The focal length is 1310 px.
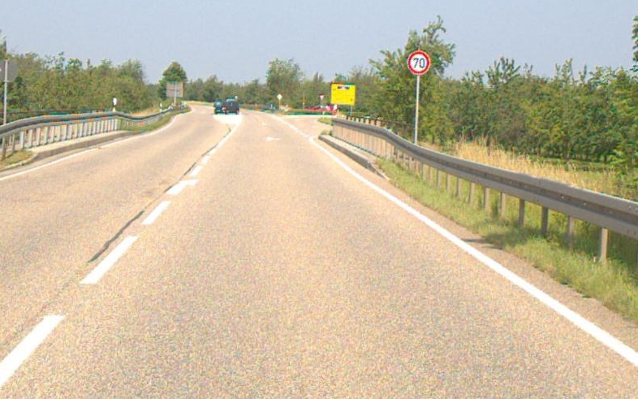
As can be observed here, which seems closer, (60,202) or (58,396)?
(58,396)

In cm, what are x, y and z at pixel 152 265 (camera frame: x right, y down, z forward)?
(-162, 60, 1274)

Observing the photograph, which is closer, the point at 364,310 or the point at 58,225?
the point at 364,310

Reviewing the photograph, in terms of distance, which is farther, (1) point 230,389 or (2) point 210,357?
(2) point 210,357

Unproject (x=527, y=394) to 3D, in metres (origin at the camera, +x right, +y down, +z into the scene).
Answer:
(1.13, 1.01, 7.27)

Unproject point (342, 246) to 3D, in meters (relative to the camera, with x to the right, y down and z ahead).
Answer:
(0.26, 0.50, 14.74)

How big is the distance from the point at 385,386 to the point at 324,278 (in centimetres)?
450

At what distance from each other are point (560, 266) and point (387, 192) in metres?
11.7

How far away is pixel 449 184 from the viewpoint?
23665 mm

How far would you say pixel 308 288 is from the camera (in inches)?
443

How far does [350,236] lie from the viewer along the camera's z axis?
1591 cm

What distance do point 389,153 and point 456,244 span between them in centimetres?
2054

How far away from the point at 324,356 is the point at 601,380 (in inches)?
65.7

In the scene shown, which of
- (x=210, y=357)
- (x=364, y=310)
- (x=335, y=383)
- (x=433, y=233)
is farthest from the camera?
(x=433, y=233)

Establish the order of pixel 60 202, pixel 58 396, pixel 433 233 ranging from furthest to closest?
pixel 60 202 > pixel 433 233 > pixel 58 396

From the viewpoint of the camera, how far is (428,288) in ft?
37.7

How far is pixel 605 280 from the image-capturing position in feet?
37.8

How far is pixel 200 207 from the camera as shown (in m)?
20.2

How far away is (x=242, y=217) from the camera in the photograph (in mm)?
18632

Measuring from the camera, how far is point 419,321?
962 centimetres

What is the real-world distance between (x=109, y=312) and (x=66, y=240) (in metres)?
5.21

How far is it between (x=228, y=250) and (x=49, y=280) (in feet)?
10.4

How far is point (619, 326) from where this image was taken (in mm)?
9655
